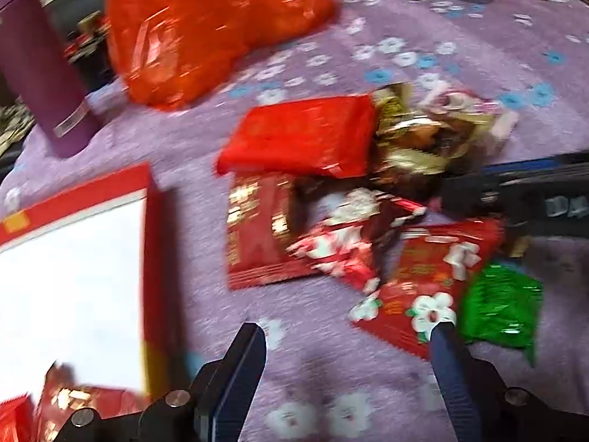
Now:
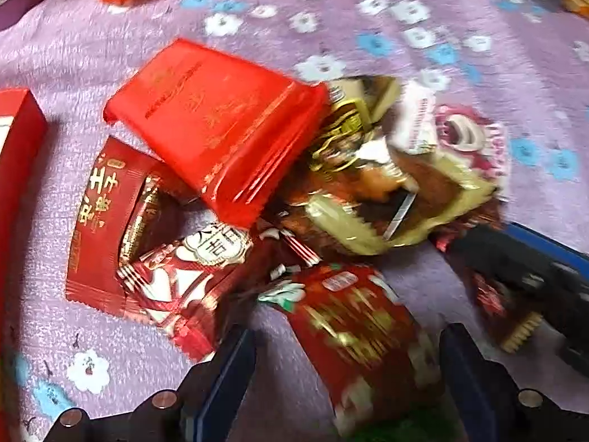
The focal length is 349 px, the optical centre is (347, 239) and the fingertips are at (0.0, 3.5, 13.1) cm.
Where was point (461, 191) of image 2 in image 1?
[476, 126]
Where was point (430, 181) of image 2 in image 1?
[456, 123]
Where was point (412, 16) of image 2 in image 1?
[394, 46]
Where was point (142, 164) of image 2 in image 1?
[272, 175]
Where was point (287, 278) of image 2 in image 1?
[407, 223]
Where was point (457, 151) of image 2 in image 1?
[464, 111]
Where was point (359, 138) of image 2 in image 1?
[402, 114]
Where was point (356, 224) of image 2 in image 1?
[424, 156]
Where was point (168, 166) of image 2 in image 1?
[291, 169]
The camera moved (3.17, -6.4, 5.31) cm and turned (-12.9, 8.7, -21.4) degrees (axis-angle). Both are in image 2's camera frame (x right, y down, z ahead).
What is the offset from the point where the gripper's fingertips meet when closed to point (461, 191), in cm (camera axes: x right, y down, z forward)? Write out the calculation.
In image 1: (476, 126)
Lens distortion: significant, but it mostly cancels in the depth
Without the rotation = (476, 126) rotated by (12.9, -8.7, 21.4) degrees = (475, 91)
Disparity in y = 91 - 191 = -100 px
Pixels from centre = 91 - 239 = -148 px
Depth = (focal length * move down - pixels from centre * move ahead) / disparity = (349 * (-6.4) - (-148) * 5.31) / (-100) = (-2233.6 - (-785.88)) / (-100) = -1447.72 / (-100) = 14.5 cm
Right of the camera: about 4.9 cm
Down from the camera: about -2.0 cm
Offset = (right, down, depth) - fingertips = (4.9, -2.0, 14.5) - (0.0, 3.5, 13.1) = (4.9, -5.5, 1.4) cm
Between the fingers? no
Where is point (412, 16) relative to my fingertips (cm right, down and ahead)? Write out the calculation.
In image 1: (394, 46)
Lens distortion: too large to triangulate
Depth: about 19.6 cm
Right of the camera: about 4.4 cm
Down from the camera: about -14.9 cm
Offset = (right, down, depth) - fingertips = (4.4, -14.9, 19.6) - (0.0, 3.5, 13.1) = (4.4, -18.4, 6.5) cm
Between the fingers? no
